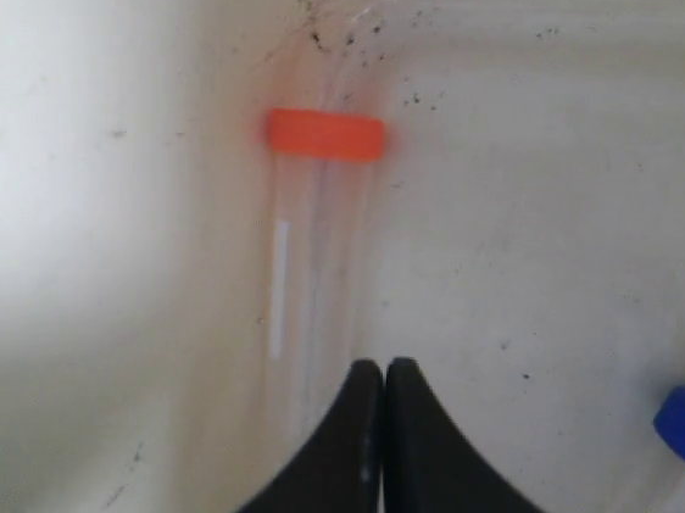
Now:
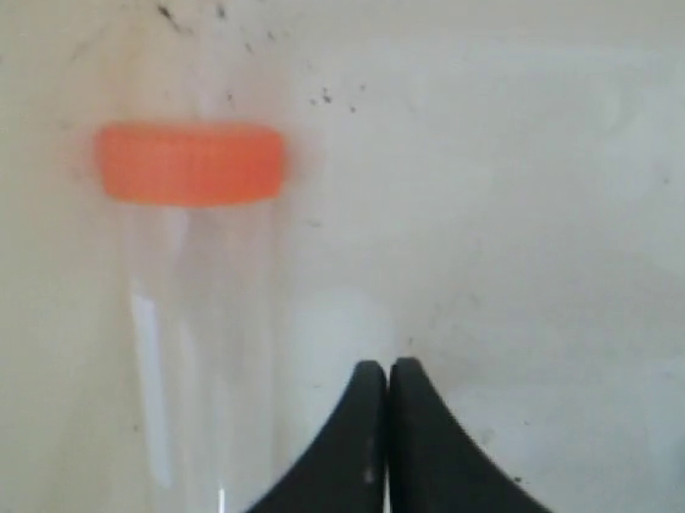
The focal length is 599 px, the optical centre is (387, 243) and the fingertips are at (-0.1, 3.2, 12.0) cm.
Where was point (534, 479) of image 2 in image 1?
[536, 375]
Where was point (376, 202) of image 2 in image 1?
[444, 171]
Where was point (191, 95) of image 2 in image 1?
[323, 93]
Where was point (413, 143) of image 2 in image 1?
[473, 132]
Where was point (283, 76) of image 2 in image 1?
[388, 84]
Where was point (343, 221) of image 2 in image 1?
[420, 182]
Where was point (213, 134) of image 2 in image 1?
[341, 117]
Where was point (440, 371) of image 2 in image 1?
[474, 293]
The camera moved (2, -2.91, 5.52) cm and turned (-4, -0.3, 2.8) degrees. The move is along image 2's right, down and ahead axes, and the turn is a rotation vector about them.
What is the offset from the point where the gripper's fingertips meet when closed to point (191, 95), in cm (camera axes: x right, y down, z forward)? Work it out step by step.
In image 1: (323, 93)
Lens distortion: small
With the camera's turn undone = (323, 93) rotated by (4, 0.3, -2.8) degrees = (316, 51)
Disparity in x = 316 - 191 = 125 px
Pixels from centre = 316 - 387 = -71 px
Depth = (focal length * move right - pixels from centre * move ahead) / disparity = (599 * 2 - (-71) * 5.52) / 125 = (1198 - (-391.92)) / 125 = 1589.92 / 125 = 12.7 cm
Right of the camera = (x - centre x) * depth / focal length = (191 - 387) * 12.7 / 599 = -4.2 cm
Down from the camera = (y - centre y) * depth / focal length = (95 - 243) * 12.7 / 599 = -3.1 cm
From the fingertips = (right, down, depth) - fingertips = (-4.2, -3.1, 12.7) - (-0.1, 3.2, 12.0) = (-4.1, -6.3, 0.7) cm
Between the fingers? no
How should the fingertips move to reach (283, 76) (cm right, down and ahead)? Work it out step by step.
In image 1: (388, 84)
Lens distortion: small
With the camera's turn undone = (388, 84) rotated by (4, 0.3, -2.8) degrees = (382, 38)
Disparity in x = 382 - 283 = 99 px
Pixels from centre = 382 - 387 = -5 px
Depth = (focal length * move right - pixels from centre * move ahead) / disparity = (599 * 2 - (-5) * 5.52) / 99 = (1198 - (-27.6)) / 99 = 1225.6 / 99 = 12.4 cm
Right of the camera = (x - centre x) * depth / focal length = (283 - 387) * 12.4 / 599 = -2.2 cm
Down from the camera = (y - centre y) * depth / focal length = (76 - 243) * 12.4 / 599 = -3.5 cm
From the fingertips = (right, down, depth) - fingertips = (-2.2, -3.5, 12.4) - (-0.1, 3.2, 12.0) = (-2.1, -6.7, 0.4) cm
Between the fingers? no
